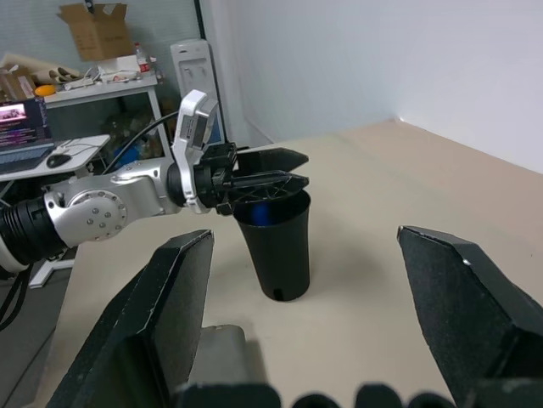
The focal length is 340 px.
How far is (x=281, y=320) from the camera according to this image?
0.35m

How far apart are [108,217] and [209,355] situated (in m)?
0.16

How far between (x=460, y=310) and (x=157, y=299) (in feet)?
0.21

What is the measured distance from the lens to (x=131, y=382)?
2.38 inches

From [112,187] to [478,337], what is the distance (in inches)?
12.06

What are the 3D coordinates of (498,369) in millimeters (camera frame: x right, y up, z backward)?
(44, -31, -63)

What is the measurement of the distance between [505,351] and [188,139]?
0.28 metres

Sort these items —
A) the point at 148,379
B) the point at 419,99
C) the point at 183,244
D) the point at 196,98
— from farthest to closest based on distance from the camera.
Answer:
the point at 419,99, the point at 196,98, the point at 183,244, the point at 148,379

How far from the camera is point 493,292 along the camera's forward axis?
64 mm

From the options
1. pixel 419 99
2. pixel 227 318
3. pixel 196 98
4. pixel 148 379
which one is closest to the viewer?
pixel 148 379

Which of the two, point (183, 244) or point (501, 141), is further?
point (501, 141)

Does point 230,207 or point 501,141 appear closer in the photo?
point 230,207

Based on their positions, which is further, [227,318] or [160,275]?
[227,318]

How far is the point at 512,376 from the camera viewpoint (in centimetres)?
6.1

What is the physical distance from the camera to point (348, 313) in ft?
1.13

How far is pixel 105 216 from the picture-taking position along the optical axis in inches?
12.17

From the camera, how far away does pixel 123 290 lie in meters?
0.07

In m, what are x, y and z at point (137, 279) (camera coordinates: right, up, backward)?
(-0.028, -0.015, -0.071)

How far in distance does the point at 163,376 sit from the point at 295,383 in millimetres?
257

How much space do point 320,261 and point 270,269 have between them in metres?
0.09

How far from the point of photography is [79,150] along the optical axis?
1.42m

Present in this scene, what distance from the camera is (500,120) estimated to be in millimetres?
602

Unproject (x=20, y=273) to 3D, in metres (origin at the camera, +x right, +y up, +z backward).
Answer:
(-0.236, -0.063, -0.316)
